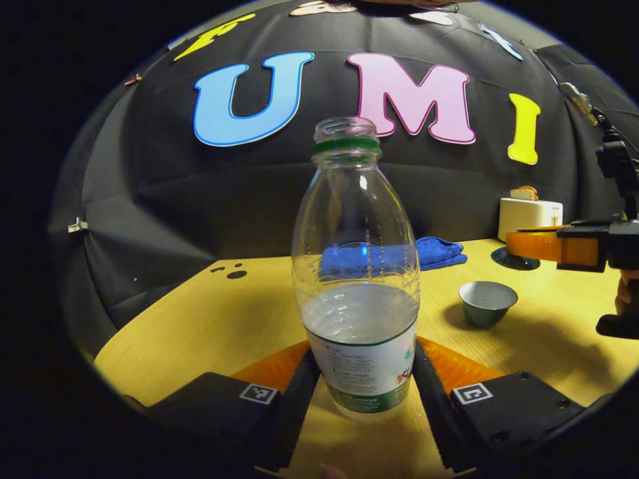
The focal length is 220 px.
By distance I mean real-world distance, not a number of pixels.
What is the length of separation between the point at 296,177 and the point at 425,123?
1.164ft

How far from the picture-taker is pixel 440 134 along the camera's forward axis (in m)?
0.425

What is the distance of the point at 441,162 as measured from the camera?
18.34 inches

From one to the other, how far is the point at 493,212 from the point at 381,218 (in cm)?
70.1

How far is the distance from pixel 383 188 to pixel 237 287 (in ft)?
1.354

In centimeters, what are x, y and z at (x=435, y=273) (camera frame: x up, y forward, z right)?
(-7.8, 38.6, 23.1)

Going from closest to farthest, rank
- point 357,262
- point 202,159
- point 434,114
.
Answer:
point 357,262 < point 434,114 < point 202,159

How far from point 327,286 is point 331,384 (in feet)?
0.252

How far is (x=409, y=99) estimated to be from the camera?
0.389 m

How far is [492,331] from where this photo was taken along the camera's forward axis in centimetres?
17.9

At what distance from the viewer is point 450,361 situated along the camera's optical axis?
85 mm

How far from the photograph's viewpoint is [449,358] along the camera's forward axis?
88 millimetres

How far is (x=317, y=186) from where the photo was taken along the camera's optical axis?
0.300 ft

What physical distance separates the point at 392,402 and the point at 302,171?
0.498m

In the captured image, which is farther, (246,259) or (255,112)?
(246,259)

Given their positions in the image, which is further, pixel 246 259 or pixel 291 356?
pixel 246 259

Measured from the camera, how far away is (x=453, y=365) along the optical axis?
8.0 cm

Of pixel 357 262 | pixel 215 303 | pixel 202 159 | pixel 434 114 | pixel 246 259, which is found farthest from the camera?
pixel 246 259

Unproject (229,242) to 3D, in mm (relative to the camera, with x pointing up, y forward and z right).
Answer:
(-8, 583, -261)

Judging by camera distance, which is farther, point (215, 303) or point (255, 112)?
point (255, 112)

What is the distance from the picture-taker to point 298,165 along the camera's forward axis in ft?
1.572

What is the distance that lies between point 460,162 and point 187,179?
2.467 feet

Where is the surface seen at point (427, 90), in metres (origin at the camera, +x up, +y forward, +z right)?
(0.441, 0.371, 0.243)
